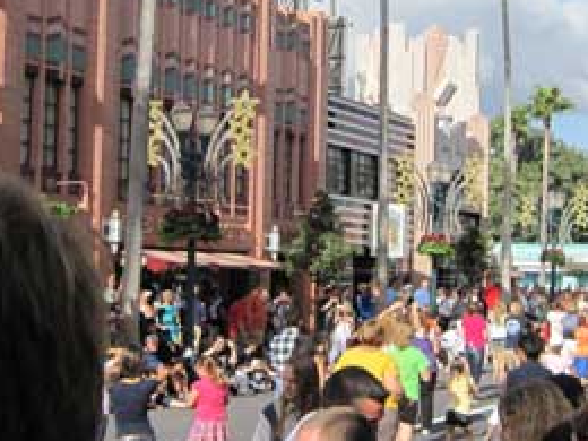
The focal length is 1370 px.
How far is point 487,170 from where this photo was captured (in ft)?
225

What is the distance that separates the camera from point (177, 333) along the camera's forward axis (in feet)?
101

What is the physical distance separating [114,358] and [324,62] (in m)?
35.5

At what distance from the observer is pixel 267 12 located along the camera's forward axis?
4357cm

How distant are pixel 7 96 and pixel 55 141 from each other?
261 centimetres

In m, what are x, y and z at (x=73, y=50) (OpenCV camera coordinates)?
(-5.48, -4.22, 34.39)

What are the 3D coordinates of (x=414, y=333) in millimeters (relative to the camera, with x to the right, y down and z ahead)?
(1556, 1453, 17622)

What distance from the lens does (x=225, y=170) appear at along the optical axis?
41.3 meters

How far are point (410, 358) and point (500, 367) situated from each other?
43.7ft

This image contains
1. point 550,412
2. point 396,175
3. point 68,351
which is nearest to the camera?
point 68,351

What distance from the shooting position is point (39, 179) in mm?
32536

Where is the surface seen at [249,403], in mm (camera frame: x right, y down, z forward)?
(-804, 3361, 25302)

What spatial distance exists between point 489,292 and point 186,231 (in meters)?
12.9

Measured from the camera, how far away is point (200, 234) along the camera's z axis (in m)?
26.8

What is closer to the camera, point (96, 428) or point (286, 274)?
point (96, 428)

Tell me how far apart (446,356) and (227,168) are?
55.5 ft

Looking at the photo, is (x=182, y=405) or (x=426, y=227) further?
(x=426, y=227)

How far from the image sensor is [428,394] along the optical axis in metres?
19.0

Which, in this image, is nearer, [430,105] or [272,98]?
[272,98]

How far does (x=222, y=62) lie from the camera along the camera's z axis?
41357mm

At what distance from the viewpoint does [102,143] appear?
35267 millimetres

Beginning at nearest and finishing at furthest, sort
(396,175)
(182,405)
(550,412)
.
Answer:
(550,412) < (182,405) < (396,175)

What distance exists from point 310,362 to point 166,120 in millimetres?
27313
